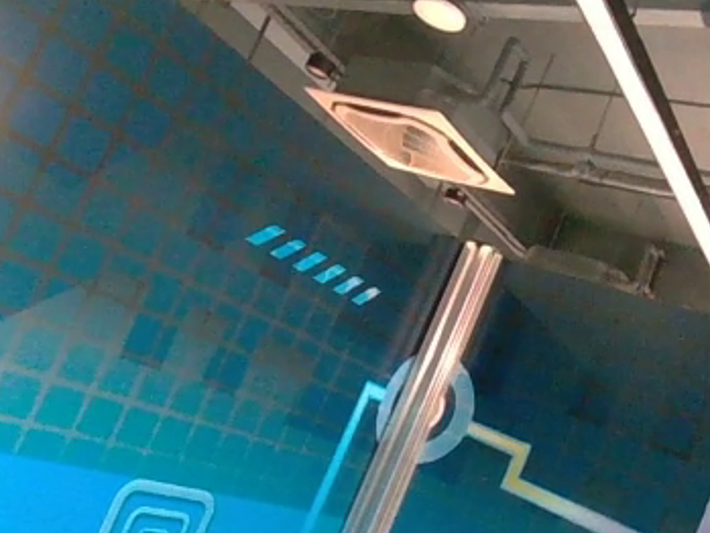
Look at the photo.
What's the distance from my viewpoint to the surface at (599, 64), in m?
About 3.59 m
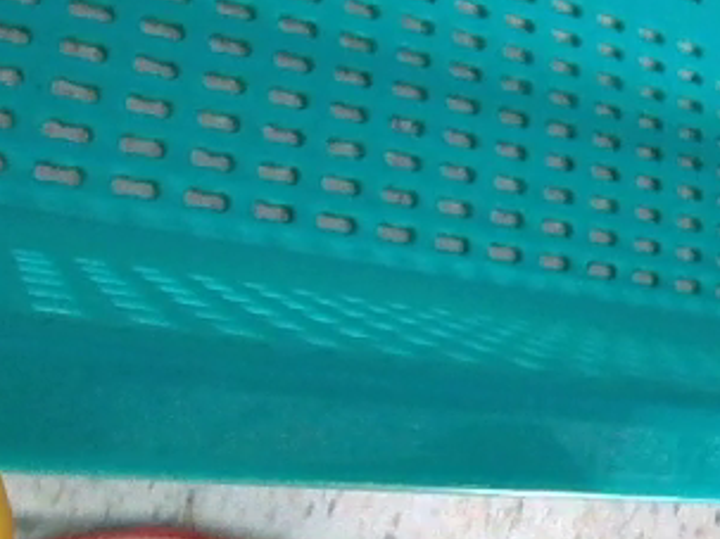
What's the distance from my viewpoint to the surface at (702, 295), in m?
About 0.25 m
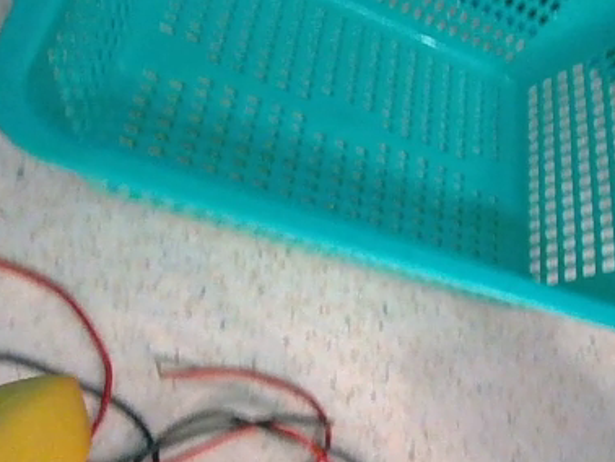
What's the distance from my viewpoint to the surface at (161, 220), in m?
About 0.35 m
